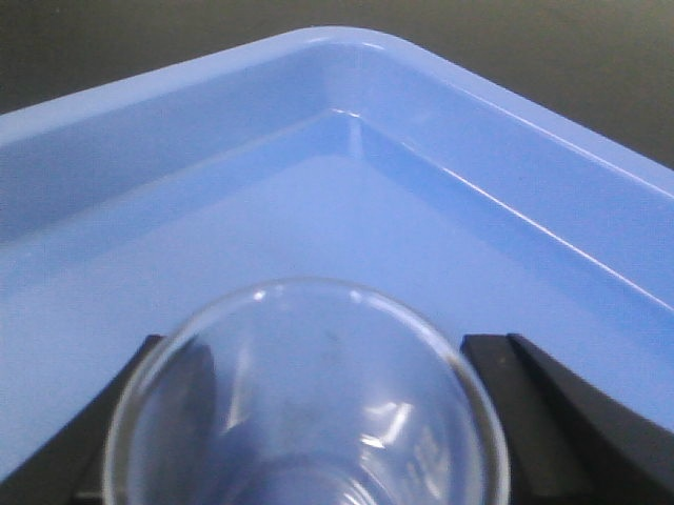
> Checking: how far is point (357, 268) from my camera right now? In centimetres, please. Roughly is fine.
approx. 18 cm
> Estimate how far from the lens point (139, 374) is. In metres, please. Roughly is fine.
approx. 0.09 m
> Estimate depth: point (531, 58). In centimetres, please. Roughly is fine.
approx. 32 cm
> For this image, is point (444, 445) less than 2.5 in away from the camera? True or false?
false
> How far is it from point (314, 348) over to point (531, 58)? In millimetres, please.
approx. 274 mm
